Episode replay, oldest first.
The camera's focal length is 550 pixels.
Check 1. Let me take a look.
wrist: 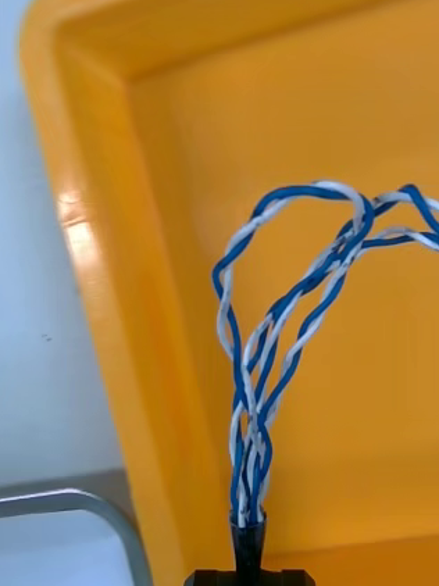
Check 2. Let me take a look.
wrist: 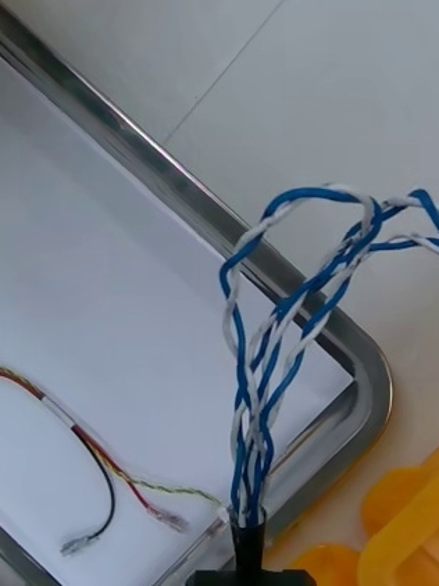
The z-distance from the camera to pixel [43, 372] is 31.6cm.
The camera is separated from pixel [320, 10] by 28.3cm.
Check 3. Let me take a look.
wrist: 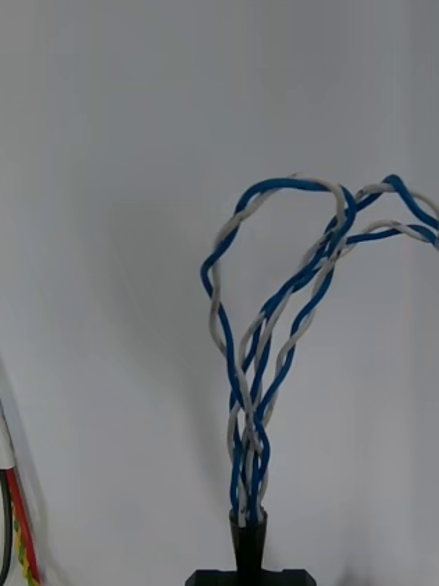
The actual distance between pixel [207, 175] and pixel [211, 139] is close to 0.8cm.
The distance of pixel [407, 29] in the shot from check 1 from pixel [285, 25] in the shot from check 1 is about 5.7cm.
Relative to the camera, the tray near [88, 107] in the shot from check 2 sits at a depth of 27.9cm.
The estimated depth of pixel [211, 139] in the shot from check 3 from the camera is 11.9cm.
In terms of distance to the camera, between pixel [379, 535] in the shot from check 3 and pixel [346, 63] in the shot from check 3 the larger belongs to pixel [379, 535] in the shot from check 3.
